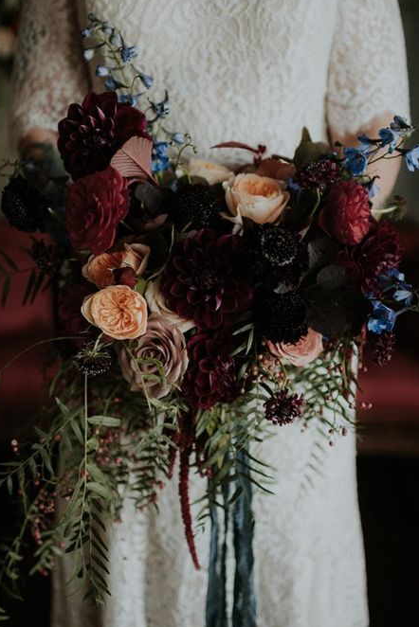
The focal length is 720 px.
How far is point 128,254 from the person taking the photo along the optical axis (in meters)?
0.97

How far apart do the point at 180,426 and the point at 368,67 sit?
744mm

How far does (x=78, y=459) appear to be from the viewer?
112 centimetres

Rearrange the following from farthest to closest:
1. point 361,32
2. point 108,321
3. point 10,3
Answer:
point 10,3
point 361,32
point 108,321

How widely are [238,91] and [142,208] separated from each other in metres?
0.43

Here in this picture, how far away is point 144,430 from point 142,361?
25 centimetres

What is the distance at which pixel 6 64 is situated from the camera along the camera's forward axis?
3.62 meters

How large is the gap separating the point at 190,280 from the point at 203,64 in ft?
1.85

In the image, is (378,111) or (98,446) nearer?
(98,446)

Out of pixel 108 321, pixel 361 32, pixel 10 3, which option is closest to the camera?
pixel 108 321

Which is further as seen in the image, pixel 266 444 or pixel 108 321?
pixel 266 444

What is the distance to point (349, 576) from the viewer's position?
156cm

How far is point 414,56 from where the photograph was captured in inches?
147

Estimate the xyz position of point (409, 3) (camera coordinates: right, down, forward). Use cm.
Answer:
(104, -161, 367)

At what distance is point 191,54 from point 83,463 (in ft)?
2.52

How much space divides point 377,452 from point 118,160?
223 cm

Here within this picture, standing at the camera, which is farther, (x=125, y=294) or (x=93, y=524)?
(x=93, y=524)

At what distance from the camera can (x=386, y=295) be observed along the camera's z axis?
3.28ft

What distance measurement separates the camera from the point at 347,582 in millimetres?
1565

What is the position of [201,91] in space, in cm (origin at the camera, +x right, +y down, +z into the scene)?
(-1, -41, 133)

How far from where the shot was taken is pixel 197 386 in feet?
3.20

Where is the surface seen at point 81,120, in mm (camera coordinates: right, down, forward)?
(-175, -265, 983)

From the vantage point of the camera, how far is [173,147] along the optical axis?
1.32m
